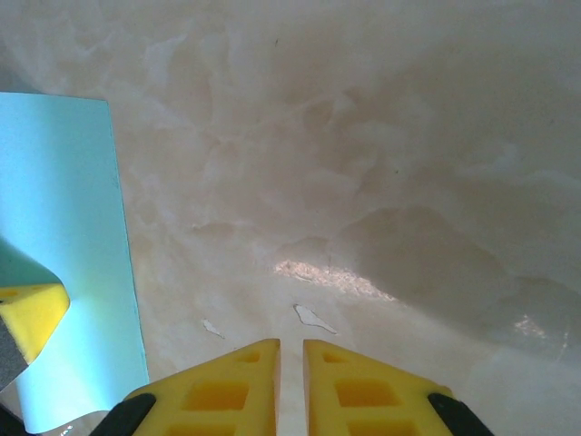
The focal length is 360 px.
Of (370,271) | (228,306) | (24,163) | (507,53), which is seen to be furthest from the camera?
(24,163)

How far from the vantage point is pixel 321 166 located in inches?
4.10

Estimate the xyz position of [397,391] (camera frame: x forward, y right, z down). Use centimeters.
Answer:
(6.5, 2.0, 3.1)

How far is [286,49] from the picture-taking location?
0.099 meters

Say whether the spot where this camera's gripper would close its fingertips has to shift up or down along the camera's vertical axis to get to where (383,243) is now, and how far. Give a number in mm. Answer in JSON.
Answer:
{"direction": "up", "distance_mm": 29}

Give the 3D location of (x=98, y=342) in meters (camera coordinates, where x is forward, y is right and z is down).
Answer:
(0.205, -0.111, 0.070)

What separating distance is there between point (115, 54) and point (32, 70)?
6.2cm

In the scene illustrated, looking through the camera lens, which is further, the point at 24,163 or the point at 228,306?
the point at 24,163

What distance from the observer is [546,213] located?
3.13 inches

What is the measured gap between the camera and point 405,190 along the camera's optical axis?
94mm

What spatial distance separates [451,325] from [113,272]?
15.6cm

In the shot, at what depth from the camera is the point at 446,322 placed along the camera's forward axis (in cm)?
9.9

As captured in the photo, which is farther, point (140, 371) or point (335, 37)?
point (140, 371)

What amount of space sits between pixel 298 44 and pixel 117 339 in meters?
0.179

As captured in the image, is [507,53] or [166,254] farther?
[166,254]

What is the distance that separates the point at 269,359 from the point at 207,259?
0.072 meters

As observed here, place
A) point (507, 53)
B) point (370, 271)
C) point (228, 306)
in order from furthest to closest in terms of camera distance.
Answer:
point (228, 306) > point (370, 271) > point (507, 53)

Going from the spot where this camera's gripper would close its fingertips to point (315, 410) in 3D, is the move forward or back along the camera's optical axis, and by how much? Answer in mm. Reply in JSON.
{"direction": "back", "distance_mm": 31}

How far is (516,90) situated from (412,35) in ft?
0.085

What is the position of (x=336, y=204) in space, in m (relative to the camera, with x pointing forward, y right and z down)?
(0.105, 0.013, -0.005)

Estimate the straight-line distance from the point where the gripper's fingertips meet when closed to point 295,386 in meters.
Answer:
0.054

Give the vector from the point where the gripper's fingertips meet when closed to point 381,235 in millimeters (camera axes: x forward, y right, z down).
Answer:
(8, 25, -31)

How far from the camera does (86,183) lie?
0.547ft

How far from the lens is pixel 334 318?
119mm

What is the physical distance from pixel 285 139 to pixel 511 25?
6.0cm

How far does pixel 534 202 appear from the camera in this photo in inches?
3.15

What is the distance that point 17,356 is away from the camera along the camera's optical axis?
0.555ft
